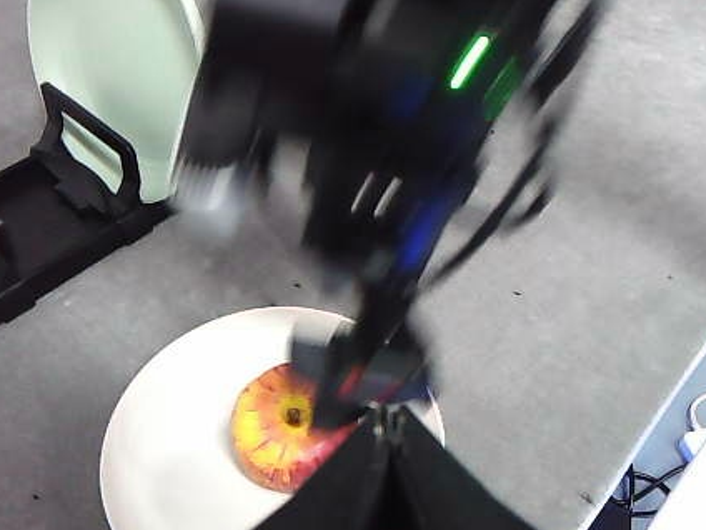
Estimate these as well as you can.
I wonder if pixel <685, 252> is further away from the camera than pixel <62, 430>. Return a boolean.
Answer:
true
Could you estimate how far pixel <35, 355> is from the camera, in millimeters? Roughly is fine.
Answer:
516 mm
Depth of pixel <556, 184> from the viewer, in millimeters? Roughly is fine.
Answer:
639 mm
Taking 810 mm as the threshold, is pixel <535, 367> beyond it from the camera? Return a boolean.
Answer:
false
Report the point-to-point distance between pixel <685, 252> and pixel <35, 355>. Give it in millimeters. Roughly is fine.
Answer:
488 mm
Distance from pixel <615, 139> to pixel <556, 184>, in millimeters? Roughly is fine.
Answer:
88 mm
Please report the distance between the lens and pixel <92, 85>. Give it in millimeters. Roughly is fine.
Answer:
601 mm
